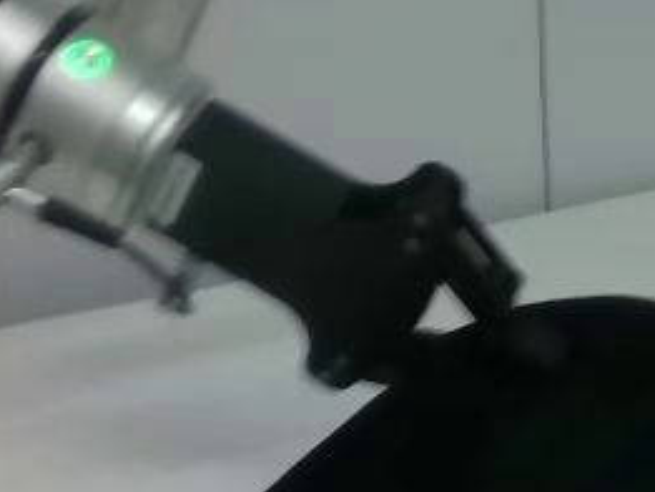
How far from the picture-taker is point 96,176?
0.53 m

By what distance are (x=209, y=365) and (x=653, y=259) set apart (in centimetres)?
29.5

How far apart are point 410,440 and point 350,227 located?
0.253 feet

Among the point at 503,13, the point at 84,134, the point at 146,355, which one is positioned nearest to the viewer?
the point at 84,134

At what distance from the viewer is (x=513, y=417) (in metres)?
0.52

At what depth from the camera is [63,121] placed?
1.713ft

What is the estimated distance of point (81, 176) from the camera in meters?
0.53

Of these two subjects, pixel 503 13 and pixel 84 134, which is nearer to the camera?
pixel 84 134

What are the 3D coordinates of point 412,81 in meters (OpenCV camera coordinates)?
(0.056, -0.110, 1.013)

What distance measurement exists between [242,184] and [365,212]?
0.141 ft

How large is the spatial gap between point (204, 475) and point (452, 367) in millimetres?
121

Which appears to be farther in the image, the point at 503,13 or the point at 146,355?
the point at 503,13

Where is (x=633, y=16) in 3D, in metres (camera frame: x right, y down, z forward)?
(0.223, -0.168, 1.090)

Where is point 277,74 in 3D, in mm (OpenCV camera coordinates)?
(-32, -109, 967)

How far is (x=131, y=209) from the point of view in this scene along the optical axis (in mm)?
532

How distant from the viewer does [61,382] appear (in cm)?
75.3

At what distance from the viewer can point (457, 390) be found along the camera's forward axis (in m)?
0.54

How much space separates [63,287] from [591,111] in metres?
0.40

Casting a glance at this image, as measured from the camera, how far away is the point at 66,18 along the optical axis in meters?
0.53

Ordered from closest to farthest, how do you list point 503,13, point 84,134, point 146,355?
1. point 84,134
2. point 146,355
3. point 503,13

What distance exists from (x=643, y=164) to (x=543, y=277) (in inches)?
10.94

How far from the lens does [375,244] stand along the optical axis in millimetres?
520
